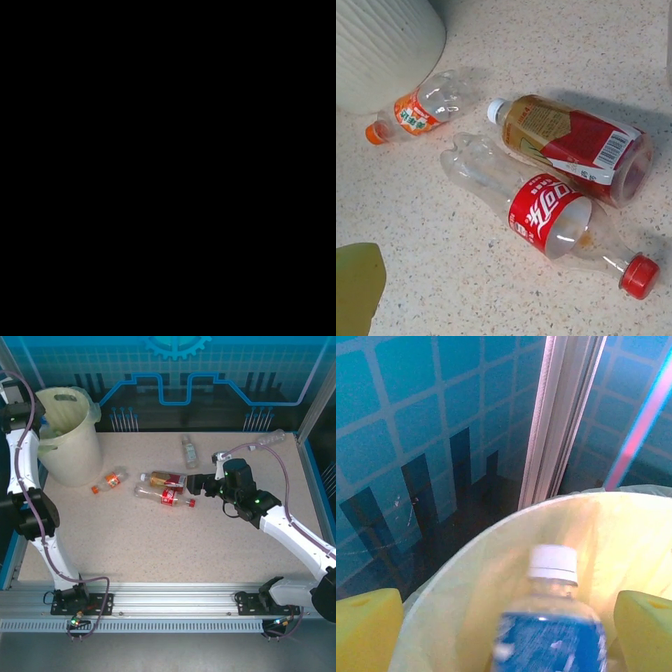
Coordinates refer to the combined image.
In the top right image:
Relative to my fingertips, how far to the side is the red-label bottle at (549, 219) in inches? 0.2 inches left
Say how far the tool tip is from the orange-label bottle at (418, 113). I need it in inches. 15.3 inches
From the tips of the fingers, how far forward along the approach axis is the red-label bottle at (549, 219) in inches? 6.3 inches
Could you work out how far sideways the hand has to go to line up with the brown-and-red-label bottle at (571, 147) in inches? 0.5 inches right
